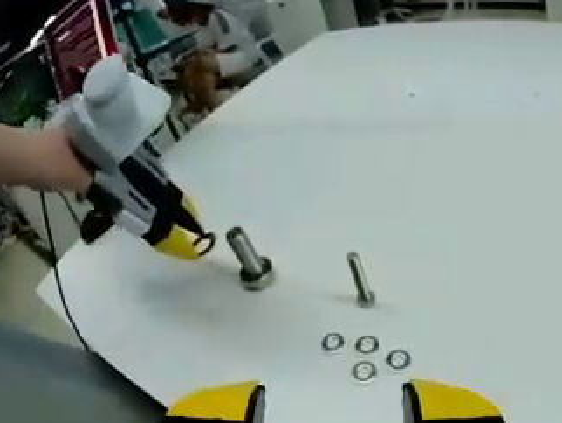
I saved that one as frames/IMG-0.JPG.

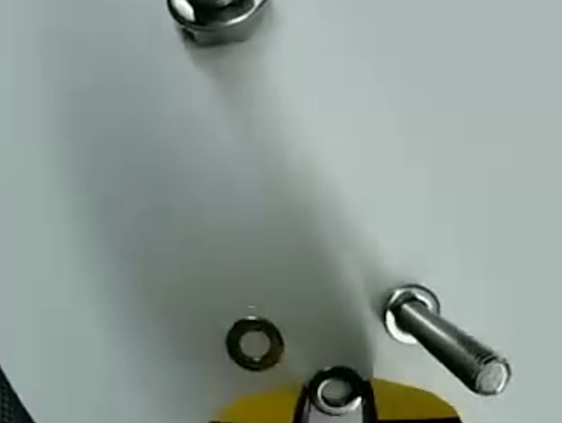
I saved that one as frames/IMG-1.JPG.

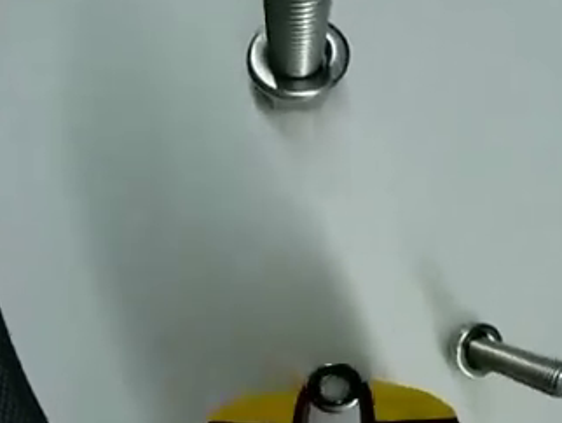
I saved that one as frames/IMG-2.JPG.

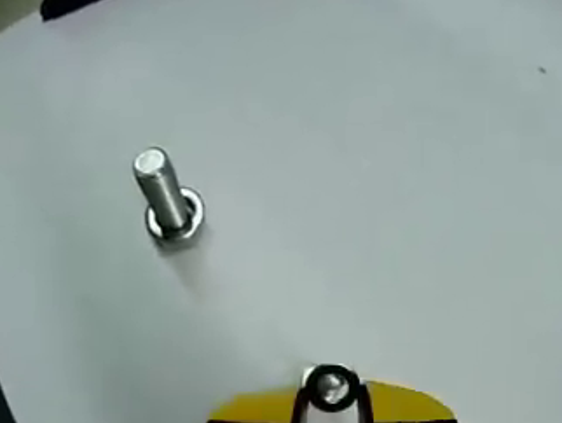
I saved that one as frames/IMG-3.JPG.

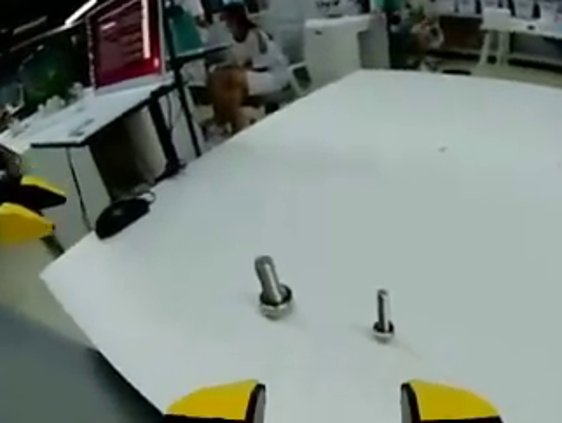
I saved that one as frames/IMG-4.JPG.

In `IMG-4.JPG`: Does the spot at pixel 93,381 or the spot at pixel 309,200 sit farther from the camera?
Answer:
the spot at pixel 309,200
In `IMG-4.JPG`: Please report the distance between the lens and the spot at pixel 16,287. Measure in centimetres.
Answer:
192.6 centimetres
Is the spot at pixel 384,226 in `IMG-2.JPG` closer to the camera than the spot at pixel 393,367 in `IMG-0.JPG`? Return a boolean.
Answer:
true
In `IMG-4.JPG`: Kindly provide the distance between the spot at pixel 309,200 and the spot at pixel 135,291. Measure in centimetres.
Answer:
29.0 centimetres
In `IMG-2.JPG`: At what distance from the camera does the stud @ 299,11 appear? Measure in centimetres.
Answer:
9.2 centimetres
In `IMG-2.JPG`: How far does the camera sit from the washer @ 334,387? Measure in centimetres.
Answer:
11.8 centimetres
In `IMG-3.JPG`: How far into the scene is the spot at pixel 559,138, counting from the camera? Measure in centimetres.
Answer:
28.5 centimetres
